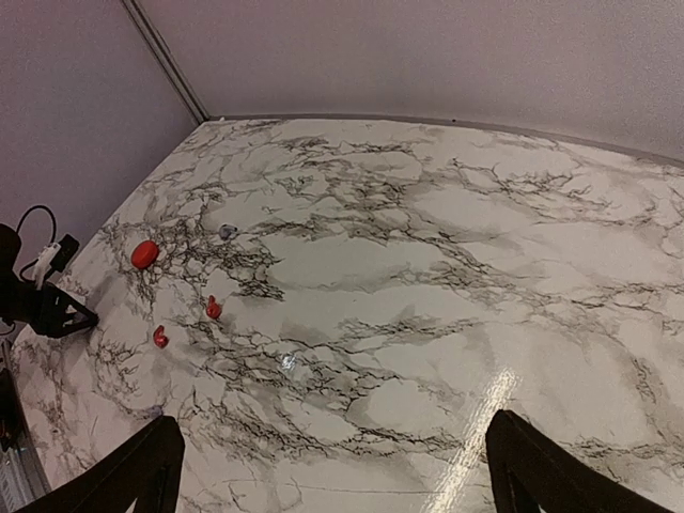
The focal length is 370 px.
Prompt: What depth does the camera see the spot at pixel x=188, y=97 at in millimeters?
Response: From where the picture was taken, the spot at pixel x=188, y=97 is about 822 millimeters away.

Prompt: Depth of the spot at pixel x=319, y=66 from the viewer in millimeters?
Response: The spot at pixel x=319, y=66 appears at a camera distance of 561 millimeters.

Prompt: What's the range from the camera to the spot at pixel x=451, y=84 in millimeters?
Response: From where the picture was taken, the spot at pixel x=451, y=84 is about 458 millimeters away.

Prompt: Would you say the spot at pixel x=446, y=37 or the spot at pixel x=73, y=149 is farther from the camera?
Response: Comparing how far the spot at pixel x=446, y=37 and the spot at pixel x=73, y=149 are from the camera, the farther is the spot at pixel x=73, y=149.

Prompt: Does the spot at pixel x=112, y=243 or the spot at pixel x=500, y=350 sit farther from the camera?
Response: Seen from the camera, of the spot at pixel x=112, y=243 and the spot at pixel x=500, y=350 the further one is the spot at pixel x=112, y=243.

Prompt: Report the point-to-point distance between the spot at pixel x=112, y=243 and the spot at pixel x=451, y=84. In millimeters, please.
Response: The spot at pixel x=112, y=243 and the spot at pixel x=451, y=84 are 641 millimeters apart.

Prompt: How far are the spot at pixel x=73, y=149 and the spot at pixel x=319, y=66 from each other in millimeters?
Response: The spot at pixel x=319, y=66 lies at a distance from the spot at pixel x=73, y=149 of about 554 millimeters.

